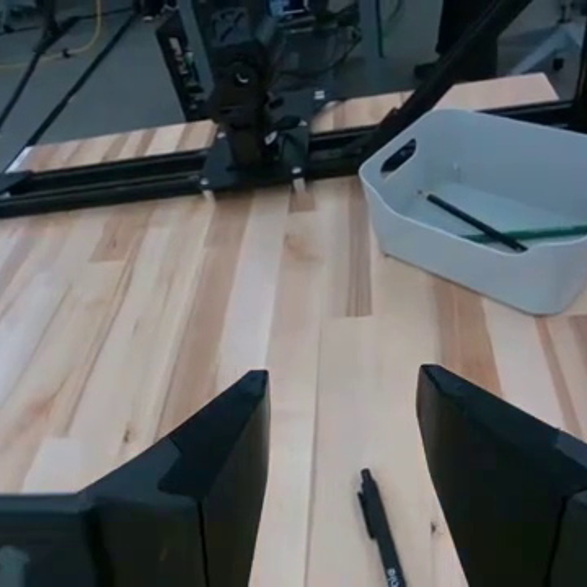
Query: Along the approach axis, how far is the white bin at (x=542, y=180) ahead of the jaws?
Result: Still 39 centimeters.
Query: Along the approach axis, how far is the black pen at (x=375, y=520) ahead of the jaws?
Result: Still 16 centimeters.
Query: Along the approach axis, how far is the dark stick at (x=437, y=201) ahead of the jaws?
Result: Still 42 centimeters.
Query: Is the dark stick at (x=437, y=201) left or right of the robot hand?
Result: That's right.
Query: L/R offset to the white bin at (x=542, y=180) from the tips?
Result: 21 centimeters to the right, approximately.
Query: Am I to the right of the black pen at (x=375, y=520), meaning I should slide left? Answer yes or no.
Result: no
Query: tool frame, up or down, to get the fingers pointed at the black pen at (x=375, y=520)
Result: You'd move down.
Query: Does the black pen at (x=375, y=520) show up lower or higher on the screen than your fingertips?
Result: In the picture, the black pen at (x=375, y=520) appears lower than the fingertips.
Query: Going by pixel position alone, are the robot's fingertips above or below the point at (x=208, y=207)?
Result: In the frame, the robot's fingertips are below the point at (x=208, y=207).
